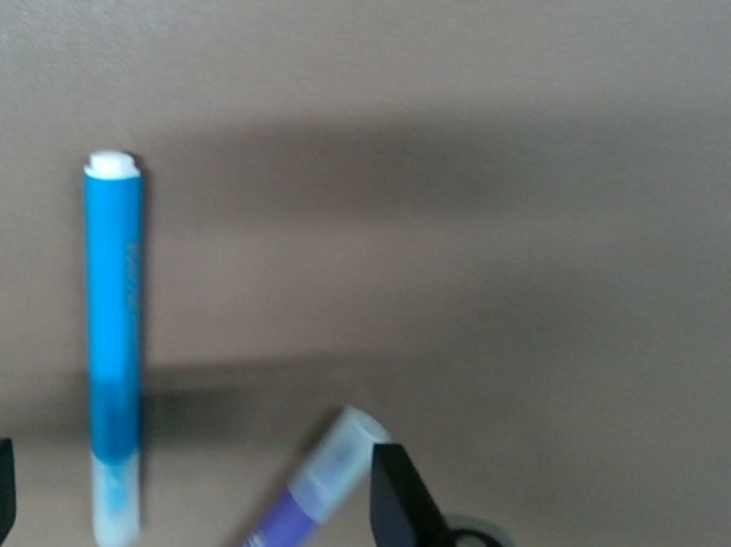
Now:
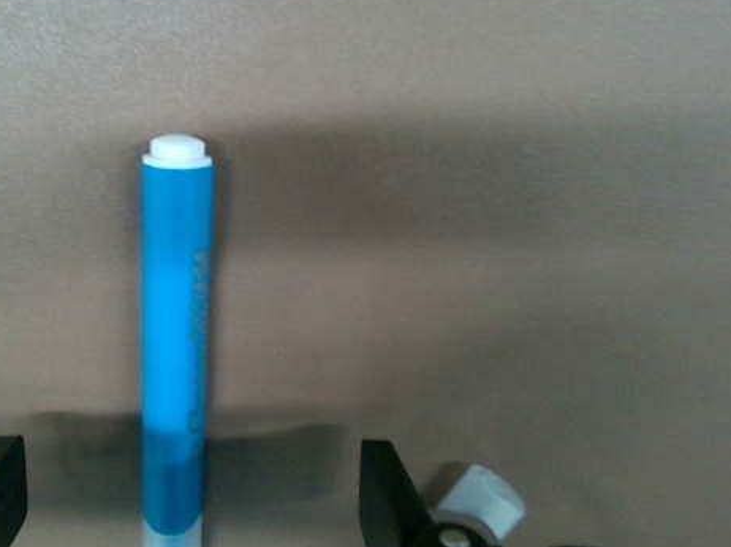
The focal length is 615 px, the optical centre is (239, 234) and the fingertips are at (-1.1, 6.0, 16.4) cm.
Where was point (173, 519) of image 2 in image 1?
[114, 452]
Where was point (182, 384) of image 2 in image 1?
[119, 347]
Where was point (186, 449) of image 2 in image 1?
[124, 399]
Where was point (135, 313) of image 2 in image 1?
[84, 291]
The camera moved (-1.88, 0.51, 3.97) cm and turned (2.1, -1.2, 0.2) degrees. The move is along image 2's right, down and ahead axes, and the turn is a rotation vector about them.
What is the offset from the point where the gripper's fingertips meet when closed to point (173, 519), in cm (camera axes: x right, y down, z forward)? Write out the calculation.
In image 1: (114, 452)
Lens distortion: small
With the camera's turn undone = (114, 452) rotated by (-2.1, 1.2, -0.2) degrees = (127, 477)
Parallax in x = 127 - 173 = -46 px
Pixels from centre = 127 - 239 = -112 px
Depth = (focal length * move right - pixels from centre * move ahead) / parallax = (615 * (-1.88) - (-112) * 3.97) / (-46) = (-1156.2 - (-444.64)) / (-46) = -711.56 / (-46) = 15.5 cm
Right of the camera = (x - centre x) * depth / focal length = (173 - 239) * 15.5 / 615 = -1.7 cm
Down from the camera = (y - centre y) * depth / focal length = (519 - 234) * 15.5 / 615 = 7.2 cm
From the fingertips = (right, down, depth) - fingertips = (-1.7, 7.2, 15.5) - (-1.1, 6.0, 16.4) = (-0.6, 1.2, -0.9) cm
Would the fingertips close on that exact spot? maybe
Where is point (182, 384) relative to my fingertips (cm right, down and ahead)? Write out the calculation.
In image 1: (119, 347)
Lens distortion: small
With the camera's turn undone = (119, 347) rotated by (-2.1, 1.2, -0.2) degrees = (132, 370)
Parallax in x = 132 - 182 = -50 px
Pixels from centre = 132 - 239 = -107 px
Depth = (focal length * move right - pixels from centre * move ahead) / parallax = (615 * (-1.88) - (-107) * 3.97) / (-50) = (-1156.2 - (-424.79)) / (-50) = -731.41 / (-50) = 14.6 cm
Right of the camera = (x - centre x) * depth / focal length = (182 - 239) * 14.6 / 615 = -1.4 cm
Down from the camera = (y - centre y) * depth / focal length = (384 - 234) * 14.6 / 615 = 3.6 cm
From the fingertips = (right, down, depth) - fingertips = (-1.4, 3.6, 14.6) - (-1.1, 6.0, 16.4) = (-0.3, -2.4, -1.8) cm
Would the fingertips close on that exact spot? no
